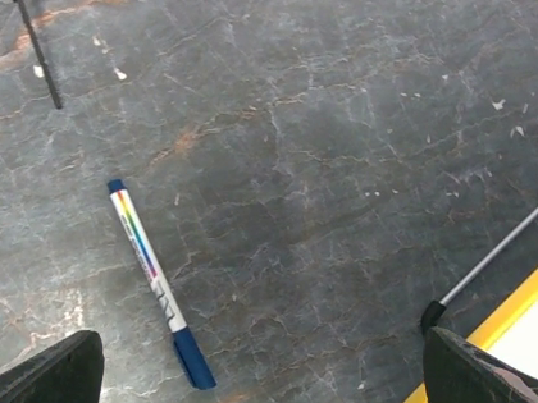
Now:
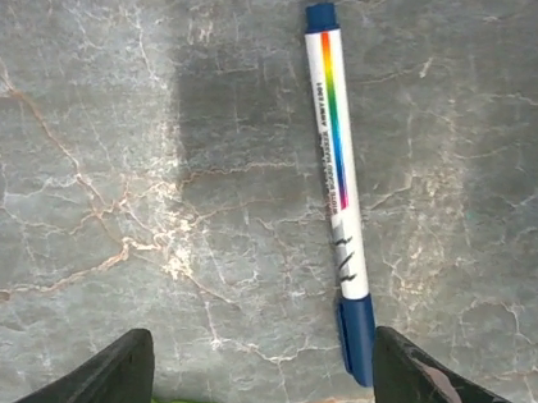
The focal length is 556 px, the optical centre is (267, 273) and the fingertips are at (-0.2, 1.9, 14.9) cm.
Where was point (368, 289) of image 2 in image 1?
[186, 325]
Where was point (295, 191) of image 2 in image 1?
[128, 279]
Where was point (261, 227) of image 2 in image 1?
[114, 305]
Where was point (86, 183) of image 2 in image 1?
[3, 304]
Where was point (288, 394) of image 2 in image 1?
out of view
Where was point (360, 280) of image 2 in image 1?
[178, 318]
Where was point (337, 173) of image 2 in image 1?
[146, 259]
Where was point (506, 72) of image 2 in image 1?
[217, 192]
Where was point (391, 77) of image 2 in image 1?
[161, 208]
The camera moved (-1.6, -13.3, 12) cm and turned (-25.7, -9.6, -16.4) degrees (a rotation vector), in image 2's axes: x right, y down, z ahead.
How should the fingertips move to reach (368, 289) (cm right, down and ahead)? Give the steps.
Match in image 1: (186, 325)
Lens distortion: small
Without the rotation = (186, 325) rotated by (25.7, 9.6, 16.4) degrees = (303, 57)
Parallax in y = 57 - 289 = -232 px
Pixels from centre = 57 - 273 = -216 px
Depth = (focal length * move down - pixels from centre * move ahead) / parallax = (556 * (-13.3) - (-216) * 12) / (-232) = (-7394.8 - (-2592)) / (-232) = -4802.8 / (-232) = 20.7 cm
Right of the camera = (x - centre x) * depth / focal length = (368 - 267) * 20.7 / 556 = 3.8 cm
Down from the camera = (y - centre y) * depth / focal length = (289 - 273) * 20.7 / 556 = 0.6 cm
Offset = (right, down, depth) - fingertips = (3.8, 0.6, 20.7) - (-0.2, 1.9, 14.9) = (4.0, -1.3, 5.8) cm
Between the fingers? no
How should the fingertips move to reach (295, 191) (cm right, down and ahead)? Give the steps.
Match in image 1: (128, 279)
Lens distortion: small
Without the rotation = (128, 279) rotated by (25.7, 9.6, 16.4) degrees = (256, -12)
Parallax in y = -12 - 191 = -203 px
Pixels from centre = -12 - 273 = -285 px
Depth = (focal length * move down - pixels from centre * move ahead) / parallax = (556 * (-13.3) - (-285) * 12) / (-203) = (-7394.8 - (-3420)) / (-203) = -3974.8 / (-203) = 19.6 cm
Right of the camera = (x - centre x) * depth / focal length = (295 - 267) * 19.6 / 556 = 1.0 cm
Down from the camera = (y - centre y) * depth / focal length = (191 - 273) * 19.6 / 556 = -2.9 cm
Offset = (right, down, depth) - fingertips = (1.0, -2.9, 19.6) - (-0.2, 1.9, 14.9) = (1.2, -4.8, 4.7) cm
Between the fingers? no
